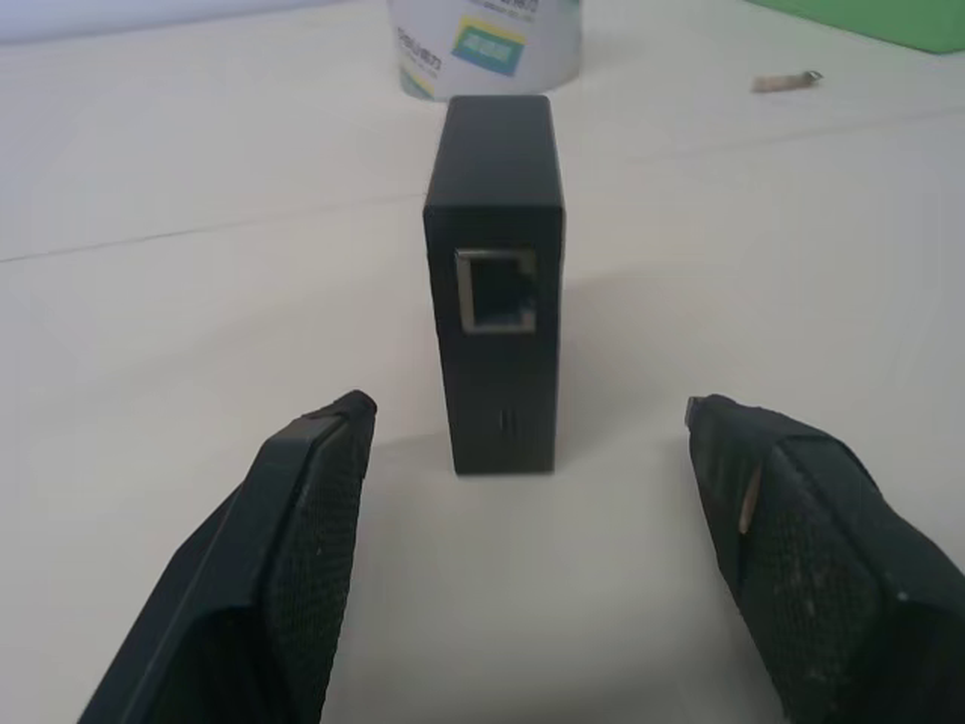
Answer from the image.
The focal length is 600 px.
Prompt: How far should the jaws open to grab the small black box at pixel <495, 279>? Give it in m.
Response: 0.019 m

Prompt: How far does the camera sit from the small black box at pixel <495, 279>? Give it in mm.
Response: 87 mm

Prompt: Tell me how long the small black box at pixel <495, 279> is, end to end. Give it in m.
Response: 0.069 m

